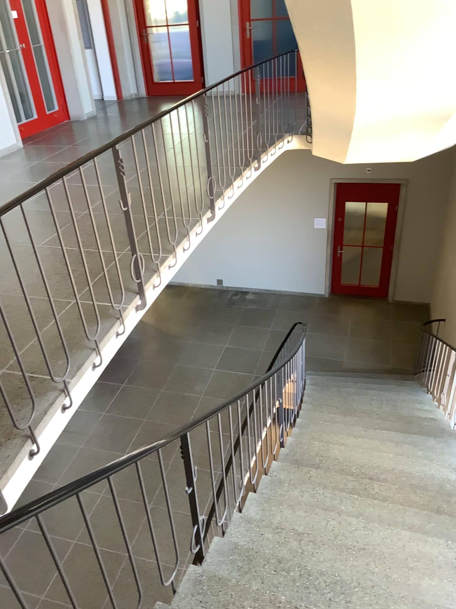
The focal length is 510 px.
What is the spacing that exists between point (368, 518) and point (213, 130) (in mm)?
3234

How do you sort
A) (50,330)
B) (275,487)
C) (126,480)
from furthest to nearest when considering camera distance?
(275,487), (50,330), (126,480)

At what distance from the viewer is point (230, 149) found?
15.2ft

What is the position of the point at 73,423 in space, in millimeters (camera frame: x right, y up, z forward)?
(-762, -623, 2510)

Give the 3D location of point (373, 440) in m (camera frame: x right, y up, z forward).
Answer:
(1.34, -1.31, 4.64)

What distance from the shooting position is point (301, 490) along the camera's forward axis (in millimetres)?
3545

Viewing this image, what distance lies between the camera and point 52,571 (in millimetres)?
1509

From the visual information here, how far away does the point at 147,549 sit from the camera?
2.02 metres

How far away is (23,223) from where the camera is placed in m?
2.21

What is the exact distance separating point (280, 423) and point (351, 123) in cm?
252

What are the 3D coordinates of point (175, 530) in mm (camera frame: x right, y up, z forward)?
(-229, -1037, 2256)

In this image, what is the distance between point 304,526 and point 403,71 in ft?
9.32

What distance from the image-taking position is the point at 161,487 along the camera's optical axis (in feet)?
6.83

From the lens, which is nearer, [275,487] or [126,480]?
[126,480]

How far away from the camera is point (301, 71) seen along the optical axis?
11.5ft

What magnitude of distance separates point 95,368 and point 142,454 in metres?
0.88

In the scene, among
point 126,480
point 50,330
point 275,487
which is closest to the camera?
point 126,480

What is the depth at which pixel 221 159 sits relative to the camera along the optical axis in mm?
4520

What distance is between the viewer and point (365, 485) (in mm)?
3713

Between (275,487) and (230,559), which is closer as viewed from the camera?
(230,559)

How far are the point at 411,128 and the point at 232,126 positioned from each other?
155 cm

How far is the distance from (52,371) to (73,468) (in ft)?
1.59
